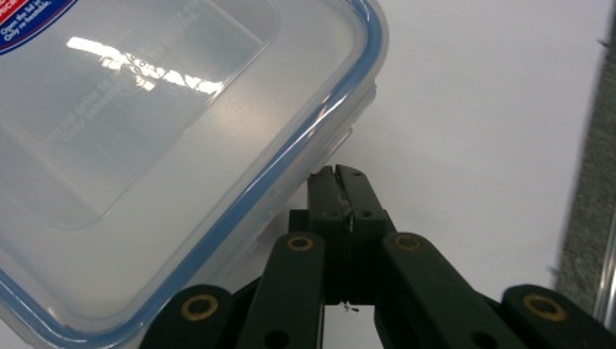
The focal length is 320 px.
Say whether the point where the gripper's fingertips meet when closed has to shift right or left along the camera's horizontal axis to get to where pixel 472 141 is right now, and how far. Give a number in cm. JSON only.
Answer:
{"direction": "right", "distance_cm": 8.1}

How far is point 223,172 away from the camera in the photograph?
15.5 centimetres

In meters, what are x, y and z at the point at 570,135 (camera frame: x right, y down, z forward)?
(0.149, -0.022, 0.178)

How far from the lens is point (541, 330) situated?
0.050 metres

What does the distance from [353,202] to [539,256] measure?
0.140 meters

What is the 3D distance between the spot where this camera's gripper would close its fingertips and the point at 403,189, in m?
0.067

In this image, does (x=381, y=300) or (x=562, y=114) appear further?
(x=562, y=114)

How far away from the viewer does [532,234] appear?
16.7 cm

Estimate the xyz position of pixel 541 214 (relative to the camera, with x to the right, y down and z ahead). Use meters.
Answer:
(0.126, 0.022, 0.169)

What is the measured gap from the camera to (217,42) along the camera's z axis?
169 mm

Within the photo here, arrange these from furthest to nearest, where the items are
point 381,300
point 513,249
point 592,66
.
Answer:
1. point 592,66
2. point 513,249
3. point 381,300

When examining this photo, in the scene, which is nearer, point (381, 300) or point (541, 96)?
point (381, 300)

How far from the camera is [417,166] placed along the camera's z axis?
16.7 centimetres

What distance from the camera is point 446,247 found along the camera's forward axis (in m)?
0.164

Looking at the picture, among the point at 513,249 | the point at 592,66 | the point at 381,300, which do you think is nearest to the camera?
the point at 381,300

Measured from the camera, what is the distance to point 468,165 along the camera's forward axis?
0.551 ft

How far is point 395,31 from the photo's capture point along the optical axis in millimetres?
179

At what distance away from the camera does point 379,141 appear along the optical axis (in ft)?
0.555

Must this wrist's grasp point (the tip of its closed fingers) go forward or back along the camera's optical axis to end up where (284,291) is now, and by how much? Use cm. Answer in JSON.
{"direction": "back", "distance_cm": 5.5}

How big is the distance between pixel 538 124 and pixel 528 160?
0.87 inches

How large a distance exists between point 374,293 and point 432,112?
123mm

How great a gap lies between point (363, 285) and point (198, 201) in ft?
0.319

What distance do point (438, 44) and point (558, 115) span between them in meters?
0.079

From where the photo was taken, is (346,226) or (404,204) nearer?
(346,226)

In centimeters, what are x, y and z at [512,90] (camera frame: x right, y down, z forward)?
(11.5, -4.7, 17.6)

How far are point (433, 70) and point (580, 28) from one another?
0.332 feet

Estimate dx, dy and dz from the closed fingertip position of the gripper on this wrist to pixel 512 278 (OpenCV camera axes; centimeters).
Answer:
(9.8, 4.8, 5.1)
